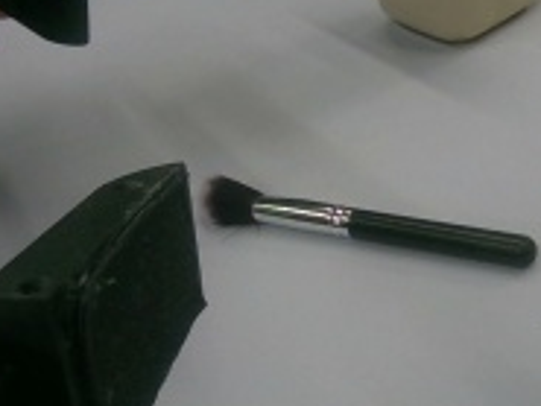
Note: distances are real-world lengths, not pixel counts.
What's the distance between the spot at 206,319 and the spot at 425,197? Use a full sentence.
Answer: Going straight from the spot at 206,319 to the spot at 425,197 covers 10.2 cm.
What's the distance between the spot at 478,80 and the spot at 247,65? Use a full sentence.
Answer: Going straight from the spot at 478,80 to the spot at 247,65 covers 14.9 cm.
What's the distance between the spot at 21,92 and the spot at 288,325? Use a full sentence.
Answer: Going straight from the spot at 21,92 to the spot at 288,325 covers 31.2 cm.
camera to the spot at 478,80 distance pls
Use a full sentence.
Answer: Relative to the camera, the spot at 478,80 sits at a depth of 31.6 cm.
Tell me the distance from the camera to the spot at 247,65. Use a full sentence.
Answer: From the look of it, the spot at 247,65 is 40.3 cm from the camera.
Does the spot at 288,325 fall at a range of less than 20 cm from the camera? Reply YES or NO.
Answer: NO.
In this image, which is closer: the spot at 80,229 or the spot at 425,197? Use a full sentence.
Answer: Of the spot at 80,229 and the spot at 425,197, the camera is closer to the spot at 80,229.
